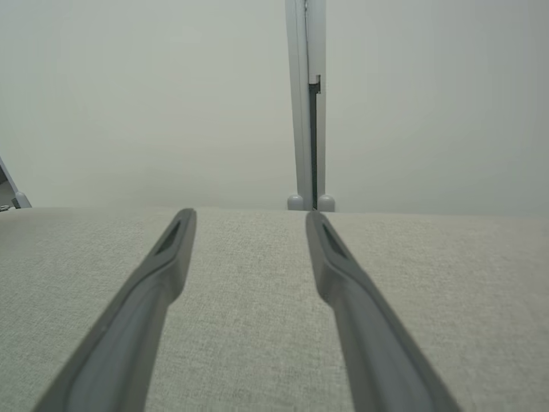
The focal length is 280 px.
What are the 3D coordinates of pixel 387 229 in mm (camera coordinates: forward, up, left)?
(324, -26, -127)

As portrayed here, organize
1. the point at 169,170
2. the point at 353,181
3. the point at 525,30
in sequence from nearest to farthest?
1. the point at 525,30
2. the point at 353,181
3. the point at 169,170

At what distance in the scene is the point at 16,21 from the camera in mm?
589

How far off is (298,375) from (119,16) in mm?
708

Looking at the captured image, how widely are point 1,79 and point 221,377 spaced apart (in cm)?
98.1

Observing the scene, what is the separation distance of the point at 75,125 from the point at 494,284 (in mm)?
899

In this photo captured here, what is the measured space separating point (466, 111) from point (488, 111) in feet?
0.12

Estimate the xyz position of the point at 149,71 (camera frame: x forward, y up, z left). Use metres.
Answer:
(0.589, 0.298, 0.276)

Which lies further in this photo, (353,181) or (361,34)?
(353,181)

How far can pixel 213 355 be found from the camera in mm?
191

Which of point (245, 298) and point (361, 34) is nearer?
point (245, 298)

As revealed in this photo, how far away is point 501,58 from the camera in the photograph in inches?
18.03

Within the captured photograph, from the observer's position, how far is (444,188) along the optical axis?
0.58 m

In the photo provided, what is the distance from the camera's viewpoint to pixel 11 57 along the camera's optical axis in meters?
0.64

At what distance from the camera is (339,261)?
82mm

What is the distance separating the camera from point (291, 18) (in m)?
0.49

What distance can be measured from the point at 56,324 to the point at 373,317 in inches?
10.63

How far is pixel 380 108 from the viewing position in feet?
1.76

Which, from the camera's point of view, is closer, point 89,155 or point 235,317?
point 235,317

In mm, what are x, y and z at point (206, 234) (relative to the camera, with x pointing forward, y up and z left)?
(334, -34, 83)

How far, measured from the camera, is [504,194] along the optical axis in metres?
0.56

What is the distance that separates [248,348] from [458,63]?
0.55 m

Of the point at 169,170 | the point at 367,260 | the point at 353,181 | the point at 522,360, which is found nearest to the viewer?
the point at 522,360
